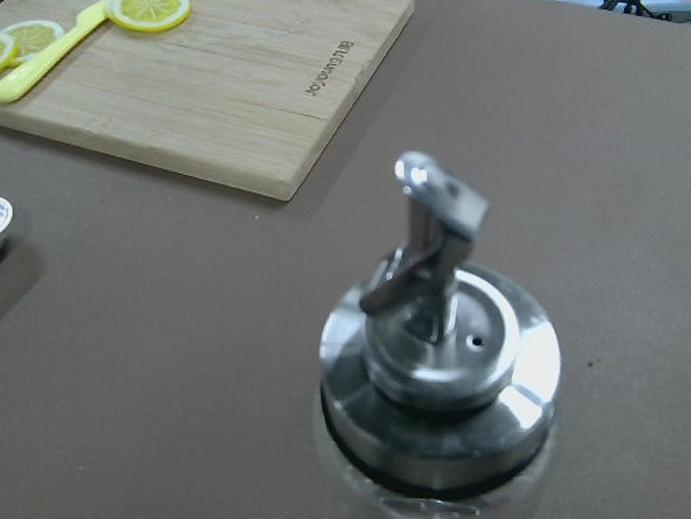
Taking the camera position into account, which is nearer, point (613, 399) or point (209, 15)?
point (613, 399)

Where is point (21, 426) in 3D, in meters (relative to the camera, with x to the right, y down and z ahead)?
(-0.155, 0.080, 0.310)

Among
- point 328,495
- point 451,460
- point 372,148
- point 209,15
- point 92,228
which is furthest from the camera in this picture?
point 209,15

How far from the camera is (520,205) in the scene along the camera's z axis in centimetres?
38.3

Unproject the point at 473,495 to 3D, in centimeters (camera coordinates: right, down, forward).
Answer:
(2.6, 4.8, 12.6)

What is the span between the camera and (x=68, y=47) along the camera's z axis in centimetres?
48.6

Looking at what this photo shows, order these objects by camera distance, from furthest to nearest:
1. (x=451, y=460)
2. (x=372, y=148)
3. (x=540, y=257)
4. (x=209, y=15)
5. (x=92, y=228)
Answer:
(x=209, y=15), (x=372, y=148), (x=92, y=228), (x=540, y=257), (x=451, y=460)

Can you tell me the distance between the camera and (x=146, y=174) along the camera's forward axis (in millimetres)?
422

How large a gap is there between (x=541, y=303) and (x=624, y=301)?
0.147 feet

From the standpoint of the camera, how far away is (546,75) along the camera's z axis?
466mm

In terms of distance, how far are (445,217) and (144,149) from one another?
14.07 inches

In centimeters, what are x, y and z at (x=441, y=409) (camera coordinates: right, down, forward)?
(1.8, 2.9, 11.9)

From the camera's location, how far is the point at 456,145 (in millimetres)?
422

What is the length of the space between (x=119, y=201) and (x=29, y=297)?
8.1 cm

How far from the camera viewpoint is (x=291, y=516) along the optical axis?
0.892 feet

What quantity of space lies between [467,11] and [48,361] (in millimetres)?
415

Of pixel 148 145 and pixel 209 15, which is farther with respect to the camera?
pixel 209 15

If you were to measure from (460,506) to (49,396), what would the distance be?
0.256m

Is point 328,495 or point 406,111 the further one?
point 406,111

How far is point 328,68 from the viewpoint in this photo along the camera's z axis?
1.504 feet

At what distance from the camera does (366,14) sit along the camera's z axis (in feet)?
1.653

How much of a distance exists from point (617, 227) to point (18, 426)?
1.108 ft

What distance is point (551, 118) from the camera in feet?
1.427
